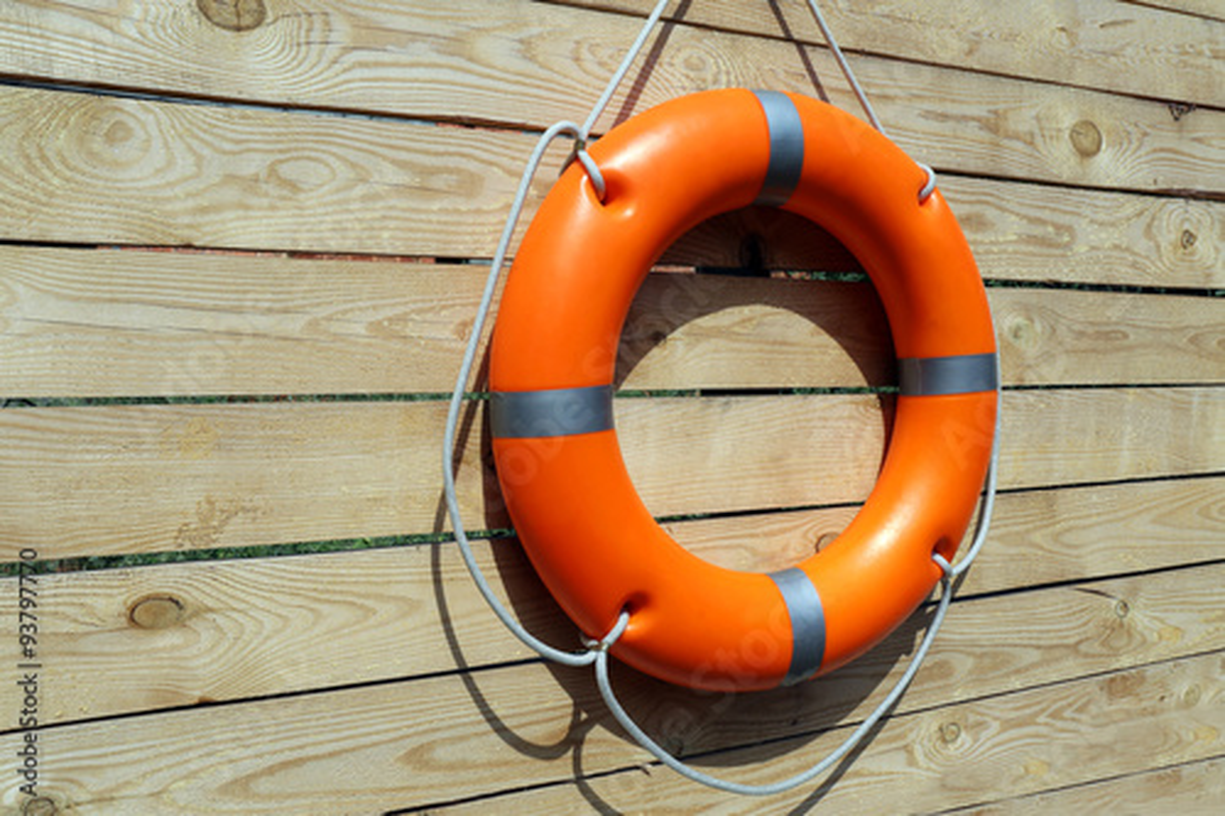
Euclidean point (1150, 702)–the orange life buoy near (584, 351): 3.8 feet.
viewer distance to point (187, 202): 3.7 feet.
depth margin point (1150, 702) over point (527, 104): 1.3 feet.
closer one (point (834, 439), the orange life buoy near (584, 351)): The orange life buoy near (584, 351).
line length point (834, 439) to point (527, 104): 2.0 feet.
